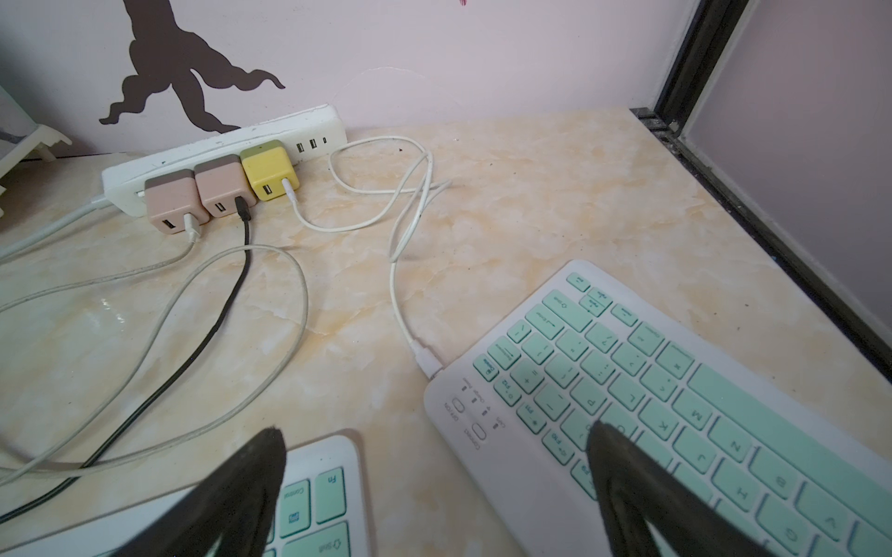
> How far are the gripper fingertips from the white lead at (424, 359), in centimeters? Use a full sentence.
The white lead at (424, 359) lies roughly 10.2 cm from the fingertips.
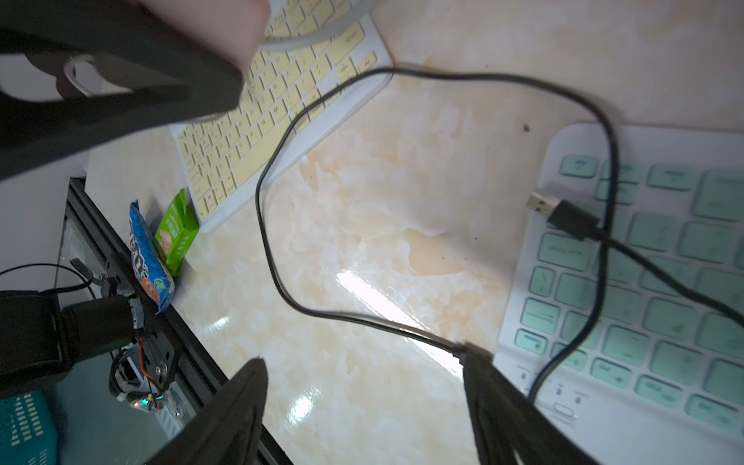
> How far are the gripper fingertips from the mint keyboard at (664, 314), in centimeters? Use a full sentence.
The mint keyboard at (664, 314) lies roughly 14.1 cm from the fingertips.
